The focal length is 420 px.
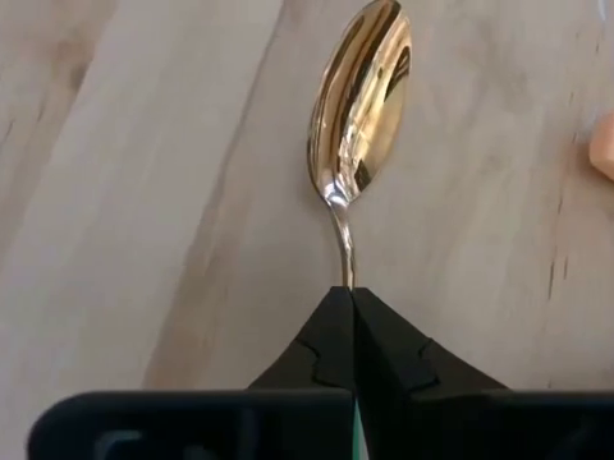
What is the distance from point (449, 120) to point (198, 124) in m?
0.077

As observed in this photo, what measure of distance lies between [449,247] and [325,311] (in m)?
0.054

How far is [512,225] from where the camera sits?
0.414 ft

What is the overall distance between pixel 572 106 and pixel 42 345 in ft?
0.572

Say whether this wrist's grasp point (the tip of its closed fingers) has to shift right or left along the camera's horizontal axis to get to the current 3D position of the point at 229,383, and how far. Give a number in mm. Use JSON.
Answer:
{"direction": "left", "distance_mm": 34}

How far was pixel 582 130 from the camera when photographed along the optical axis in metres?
0.133

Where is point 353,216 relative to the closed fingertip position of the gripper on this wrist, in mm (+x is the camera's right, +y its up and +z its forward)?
(0, 23, 13)

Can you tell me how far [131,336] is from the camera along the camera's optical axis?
4.42 inches

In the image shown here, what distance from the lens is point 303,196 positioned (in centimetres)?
12.2

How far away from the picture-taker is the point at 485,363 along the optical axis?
0.120 meters

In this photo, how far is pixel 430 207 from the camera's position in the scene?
125 millimetres

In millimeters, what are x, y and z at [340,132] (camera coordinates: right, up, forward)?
(9, 26, 111)

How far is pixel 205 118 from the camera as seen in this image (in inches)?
4.81

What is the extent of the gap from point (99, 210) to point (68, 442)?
0.093 meters

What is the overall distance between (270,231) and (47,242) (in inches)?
2.37

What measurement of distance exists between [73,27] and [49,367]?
0.096m

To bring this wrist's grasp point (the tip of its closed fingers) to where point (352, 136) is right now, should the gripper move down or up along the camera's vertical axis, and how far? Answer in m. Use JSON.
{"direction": "up", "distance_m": 0.044}

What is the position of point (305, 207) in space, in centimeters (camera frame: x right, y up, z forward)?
(0.0, 0.7, 12.1)

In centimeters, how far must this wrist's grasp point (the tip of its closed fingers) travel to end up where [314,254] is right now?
2.0

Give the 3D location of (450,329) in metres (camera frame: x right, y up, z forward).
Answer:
(0.042, -0.029, 0.120)

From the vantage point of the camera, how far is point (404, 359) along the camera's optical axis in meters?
0.067

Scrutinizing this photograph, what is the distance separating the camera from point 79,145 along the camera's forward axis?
4.64 inches
